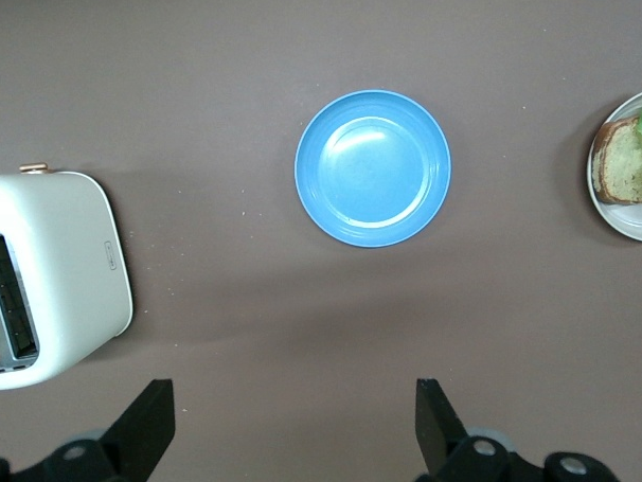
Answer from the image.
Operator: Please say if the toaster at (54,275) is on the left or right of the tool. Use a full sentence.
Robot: Relative to the gripper, the toaster at (54,275) is on the left.
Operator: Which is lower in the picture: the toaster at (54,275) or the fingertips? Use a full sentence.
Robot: The fingertips are lower in the picture.
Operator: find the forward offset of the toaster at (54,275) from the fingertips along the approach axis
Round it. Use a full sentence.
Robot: Along where the gripper points, the separation between its tips and the toaster at (54,275) is 25 centimeters.
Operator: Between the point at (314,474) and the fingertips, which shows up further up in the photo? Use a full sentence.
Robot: In the photo, the fingertips appear further up.
